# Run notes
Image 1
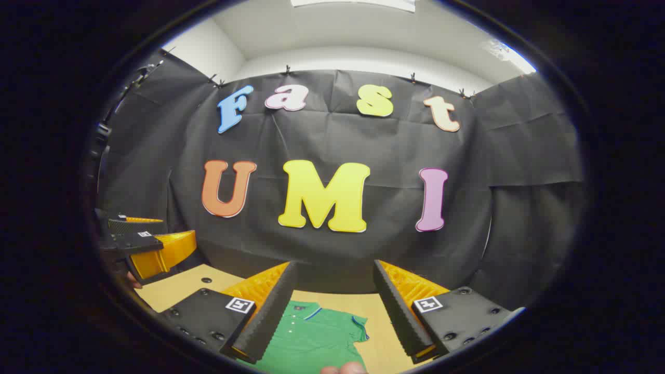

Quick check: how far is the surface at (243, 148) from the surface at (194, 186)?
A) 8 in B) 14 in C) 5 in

B

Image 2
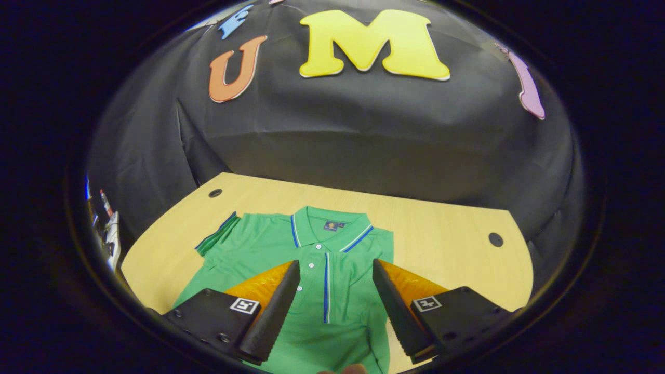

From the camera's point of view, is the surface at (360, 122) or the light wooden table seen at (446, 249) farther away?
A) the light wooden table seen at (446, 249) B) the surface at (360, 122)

B

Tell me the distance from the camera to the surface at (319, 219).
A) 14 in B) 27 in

A

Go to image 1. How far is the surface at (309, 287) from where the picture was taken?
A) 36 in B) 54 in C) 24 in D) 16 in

C

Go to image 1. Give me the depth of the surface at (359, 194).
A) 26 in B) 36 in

A

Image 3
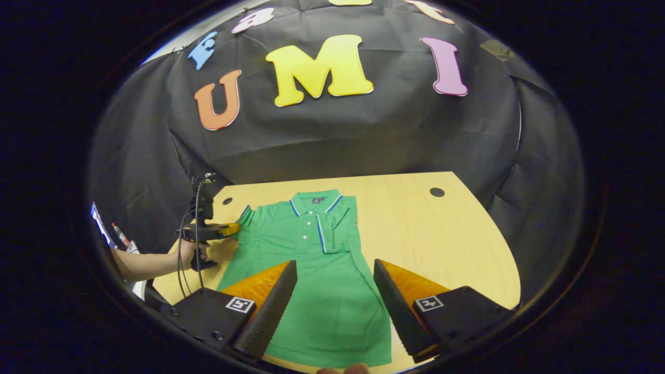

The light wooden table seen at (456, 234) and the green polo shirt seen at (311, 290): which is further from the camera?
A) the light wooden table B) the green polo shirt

A

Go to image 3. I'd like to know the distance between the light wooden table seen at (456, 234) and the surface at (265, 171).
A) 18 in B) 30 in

B

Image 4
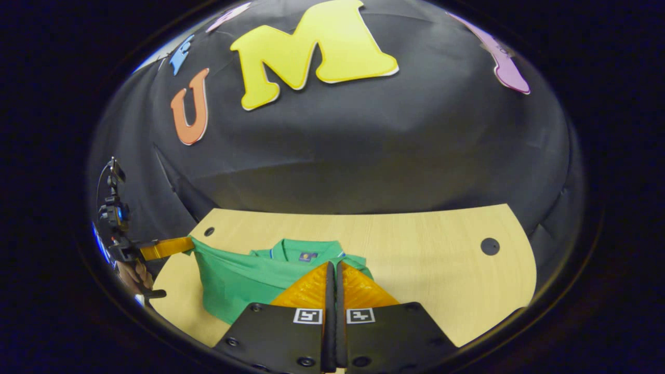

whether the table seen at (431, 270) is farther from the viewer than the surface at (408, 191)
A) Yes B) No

B

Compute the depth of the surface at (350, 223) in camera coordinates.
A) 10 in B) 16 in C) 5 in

B

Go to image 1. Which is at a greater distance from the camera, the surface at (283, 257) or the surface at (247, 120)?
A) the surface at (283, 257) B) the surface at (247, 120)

B

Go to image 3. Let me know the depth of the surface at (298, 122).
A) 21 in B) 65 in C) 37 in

A

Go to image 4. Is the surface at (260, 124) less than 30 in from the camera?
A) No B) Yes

B

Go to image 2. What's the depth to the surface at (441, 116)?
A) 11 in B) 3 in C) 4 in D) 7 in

A

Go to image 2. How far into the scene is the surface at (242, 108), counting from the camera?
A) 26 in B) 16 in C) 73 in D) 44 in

B

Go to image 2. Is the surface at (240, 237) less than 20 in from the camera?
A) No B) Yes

B

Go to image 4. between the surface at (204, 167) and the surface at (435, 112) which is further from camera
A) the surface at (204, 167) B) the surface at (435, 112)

A

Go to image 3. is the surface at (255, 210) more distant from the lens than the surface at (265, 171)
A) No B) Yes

A

